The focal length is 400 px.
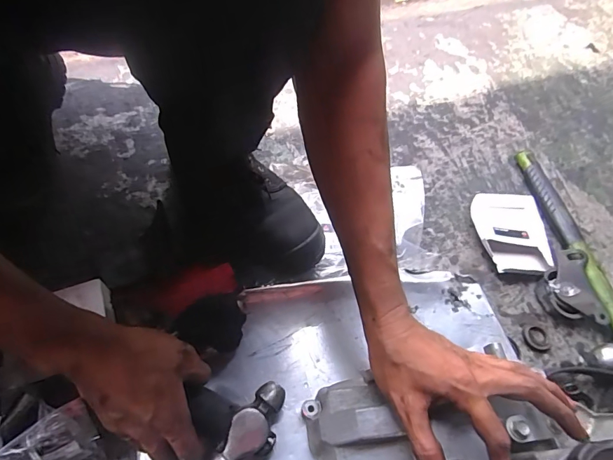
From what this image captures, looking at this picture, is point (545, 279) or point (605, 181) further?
point (605, 181)

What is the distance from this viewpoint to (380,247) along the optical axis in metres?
0.371

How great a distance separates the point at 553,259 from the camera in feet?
1.881

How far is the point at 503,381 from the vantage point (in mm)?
345

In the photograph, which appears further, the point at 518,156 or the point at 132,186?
the point at 518,156

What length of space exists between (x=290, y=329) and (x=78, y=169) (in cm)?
41.3

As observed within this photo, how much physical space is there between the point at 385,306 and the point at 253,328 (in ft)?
0.542

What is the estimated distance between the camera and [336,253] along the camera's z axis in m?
0.562

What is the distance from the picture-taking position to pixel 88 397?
0.314 meters

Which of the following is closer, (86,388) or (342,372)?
(86,388)

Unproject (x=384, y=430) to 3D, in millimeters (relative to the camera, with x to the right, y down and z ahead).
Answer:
(69, 176, 357)

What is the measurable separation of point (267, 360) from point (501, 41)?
2.798 ft

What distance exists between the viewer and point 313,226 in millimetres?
526

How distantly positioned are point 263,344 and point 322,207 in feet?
0.788

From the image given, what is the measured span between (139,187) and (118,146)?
9.5 cm

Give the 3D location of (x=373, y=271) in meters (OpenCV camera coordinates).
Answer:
(0.060, 0.038, 0.368)

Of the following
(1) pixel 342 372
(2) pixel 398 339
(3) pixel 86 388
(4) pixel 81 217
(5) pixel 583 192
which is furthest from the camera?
(5) pixel 583 192

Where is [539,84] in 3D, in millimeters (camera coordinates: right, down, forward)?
(467, -292, 824)

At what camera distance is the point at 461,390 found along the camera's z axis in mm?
331

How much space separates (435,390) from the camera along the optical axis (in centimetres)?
33.7

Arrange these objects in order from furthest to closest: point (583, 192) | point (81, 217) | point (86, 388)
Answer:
point (583, 192)
point (81, 217)
point (86, 388)

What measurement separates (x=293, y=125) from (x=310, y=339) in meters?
0.385

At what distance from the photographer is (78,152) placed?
61.8cm
